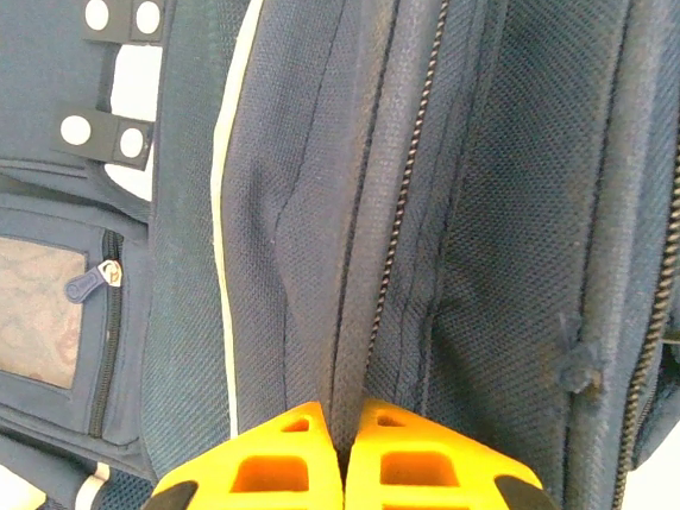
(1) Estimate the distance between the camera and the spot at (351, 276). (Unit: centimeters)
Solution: I'd say 7 centimetres.
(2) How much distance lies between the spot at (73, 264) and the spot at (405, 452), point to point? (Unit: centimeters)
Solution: Estimated: 25 centimetres.
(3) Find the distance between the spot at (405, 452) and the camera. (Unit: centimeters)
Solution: 7 centimetres.
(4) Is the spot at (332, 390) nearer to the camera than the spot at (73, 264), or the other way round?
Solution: The spot at (332, 390) is closer to the camera.
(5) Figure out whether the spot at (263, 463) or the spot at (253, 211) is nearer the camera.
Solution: The spot at (263, 463) is closest.
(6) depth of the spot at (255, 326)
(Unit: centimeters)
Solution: Estimated at 12 centimetres.
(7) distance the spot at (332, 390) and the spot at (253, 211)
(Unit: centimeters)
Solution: About 6 centimetres, straight-line.
